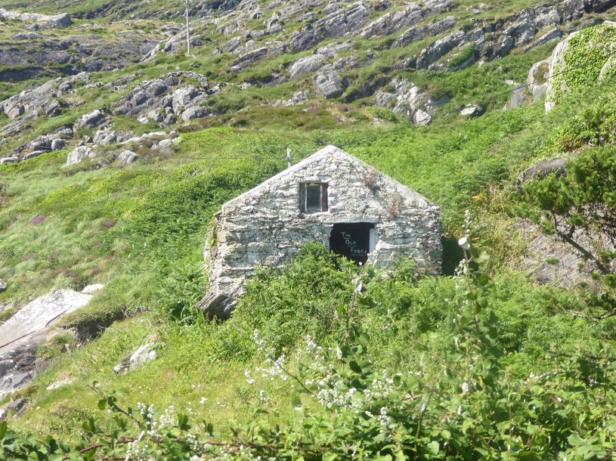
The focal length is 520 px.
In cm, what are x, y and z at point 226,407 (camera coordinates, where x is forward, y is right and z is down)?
(756, -119, 258)

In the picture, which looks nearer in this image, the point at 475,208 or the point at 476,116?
the point at 475,208

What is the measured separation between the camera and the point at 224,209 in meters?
12.5

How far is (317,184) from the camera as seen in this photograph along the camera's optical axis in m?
12.8

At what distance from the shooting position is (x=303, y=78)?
2183 inches

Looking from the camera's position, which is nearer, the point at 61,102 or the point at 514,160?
the point at 514,160

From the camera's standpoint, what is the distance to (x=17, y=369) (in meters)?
12.7

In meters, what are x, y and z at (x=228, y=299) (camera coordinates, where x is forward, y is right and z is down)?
(12.00, -1.83, 1.60)

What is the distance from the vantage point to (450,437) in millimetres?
3372

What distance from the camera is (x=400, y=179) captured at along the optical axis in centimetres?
1884

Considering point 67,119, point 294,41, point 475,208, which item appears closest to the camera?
point 475,208

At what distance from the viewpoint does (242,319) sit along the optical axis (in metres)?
11.3

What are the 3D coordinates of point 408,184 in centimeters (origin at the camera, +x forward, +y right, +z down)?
(1776, 344, -156)

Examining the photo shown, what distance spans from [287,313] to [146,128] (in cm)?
4271

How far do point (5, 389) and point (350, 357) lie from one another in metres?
11.7

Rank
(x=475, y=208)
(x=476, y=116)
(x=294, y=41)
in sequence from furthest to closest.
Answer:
(x=294, y=41)
(x=476, y=116)
(x=475, y=208)

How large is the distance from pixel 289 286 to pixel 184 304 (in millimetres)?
2890

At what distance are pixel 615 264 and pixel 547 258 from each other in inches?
65.1

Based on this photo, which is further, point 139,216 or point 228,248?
point 139,216

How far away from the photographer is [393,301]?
10472 millimetres

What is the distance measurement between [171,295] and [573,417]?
10.6 metres

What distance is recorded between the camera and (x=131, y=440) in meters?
3.89

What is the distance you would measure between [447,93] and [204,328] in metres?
30.8
